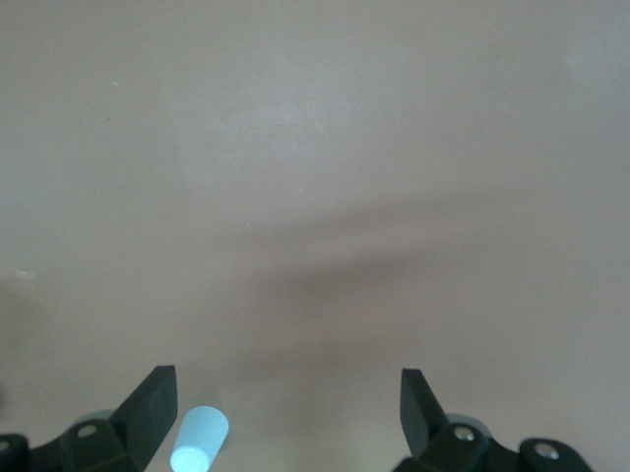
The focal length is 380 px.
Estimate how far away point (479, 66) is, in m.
0.516
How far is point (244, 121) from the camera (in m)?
0.531
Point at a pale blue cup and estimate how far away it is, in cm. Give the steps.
Position in the image: (200, 438)
Endpoints: (178, 433), (220, 449)
Size in the image = sqrt((220 - 178)^2 + (449 - 433)^2) = 45 px
Physical size: about 6.7 cm
Depth = focal length * physical size / size in the image = 380 * 6.7 / 45 = 56.6 cm
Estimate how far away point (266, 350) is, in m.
0.601
